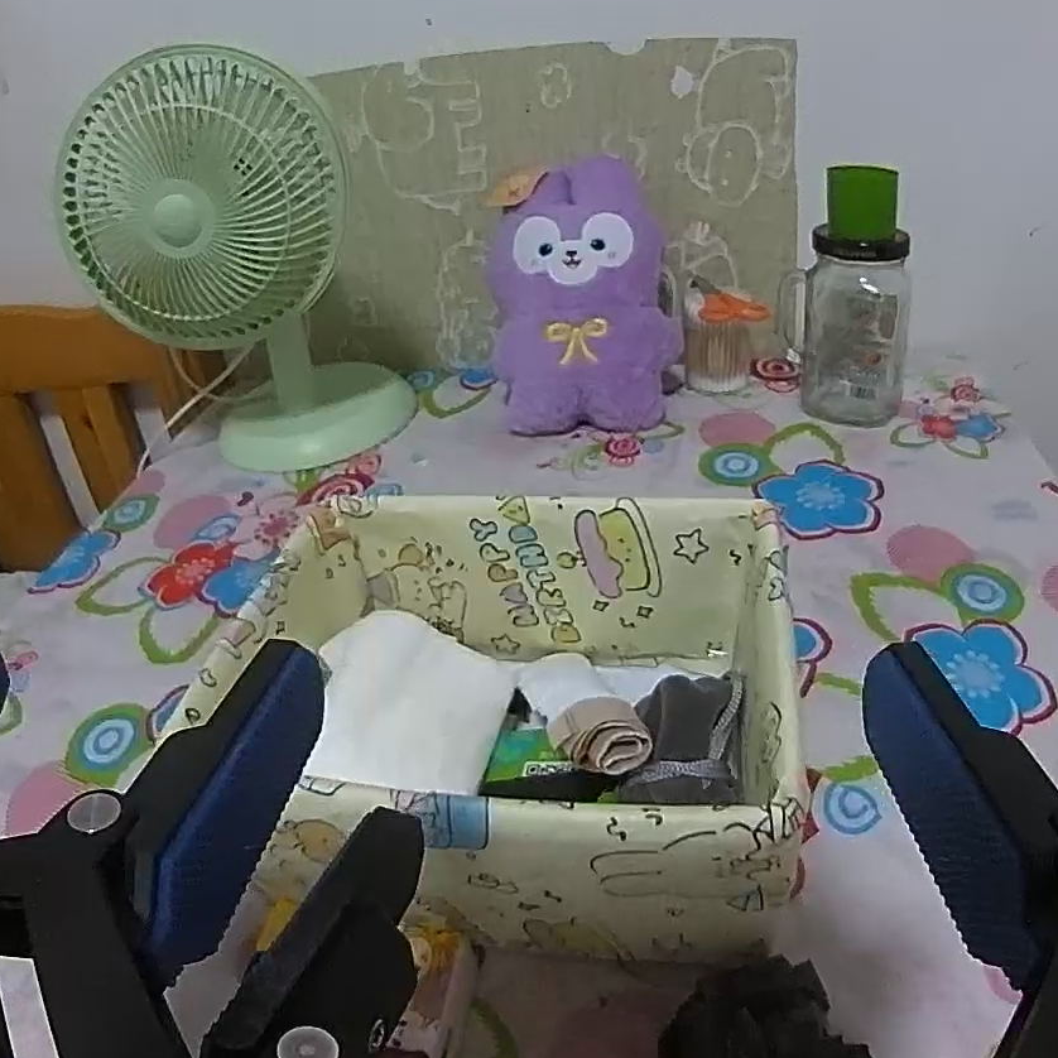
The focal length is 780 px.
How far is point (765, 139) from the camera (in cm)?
59.8
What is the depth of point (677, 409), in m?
0.594
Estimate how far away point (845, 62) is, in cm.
56.0
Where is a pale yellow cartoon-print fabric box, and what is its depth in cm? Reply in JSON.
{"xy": [660, 879], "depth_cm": 18.8}
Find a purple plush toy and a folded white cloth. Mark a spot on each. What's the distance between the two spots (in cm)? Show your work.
Purple plush toy: at (585, 298), depth ≈ 55.2 cm
Folded white cloth: at (408, 702), depth ≈ 27.4 cm
Gap across the image ≈ 21.0 cm
Depth gap = 55.2 - 27.4 = 27.8 cm
Distance = √(gap across the image² + depth gap²) = √(21.0² + 27.8²) = 34.8 cm
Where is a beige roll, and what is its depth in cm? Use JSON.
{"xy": [604, 746], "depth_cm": 24.3}
